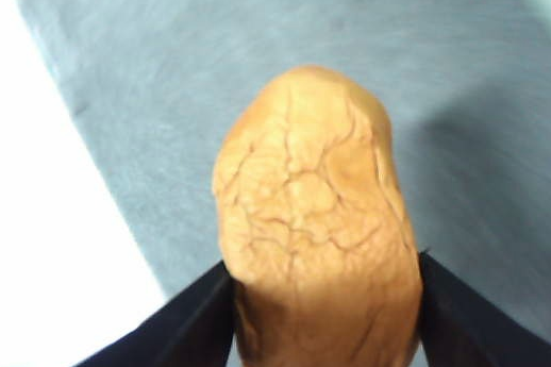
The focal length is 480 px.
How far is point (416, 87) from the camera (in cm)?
20.7
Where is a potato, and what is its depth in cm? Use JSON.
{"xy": [317, 242], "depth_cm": 9.7}
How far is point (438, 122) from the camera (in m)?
0.204
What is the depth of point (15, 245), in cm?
25.6
